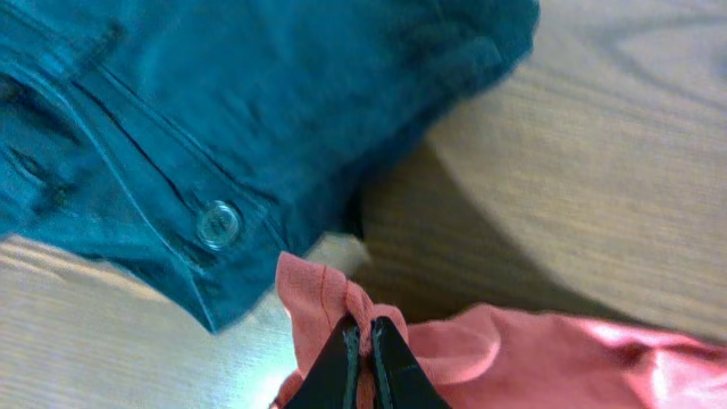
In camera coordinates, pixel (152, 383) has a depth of 23.9 centimeters.
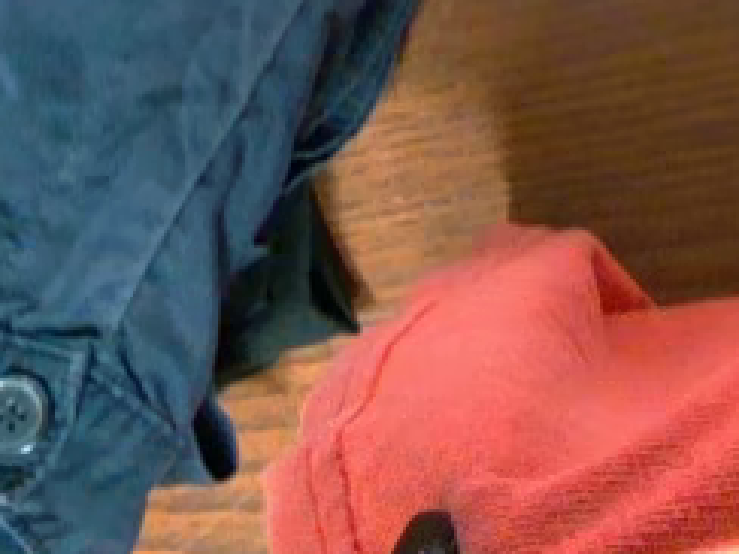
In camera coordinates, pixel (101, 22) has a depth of 23.9 centimeters.
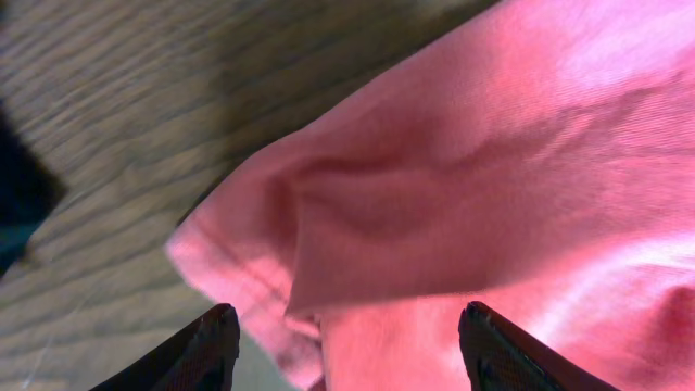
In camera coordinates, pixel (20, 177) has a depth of 14.0 centimeters.
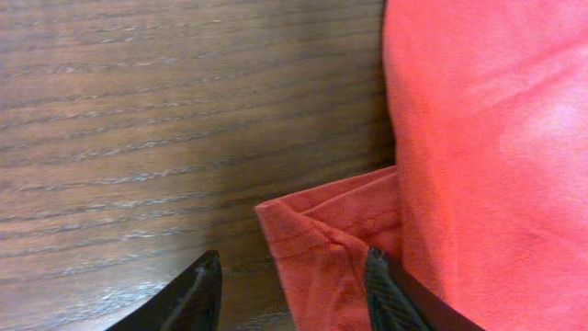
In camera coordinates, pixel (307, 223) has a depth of 11.0 centimeters.
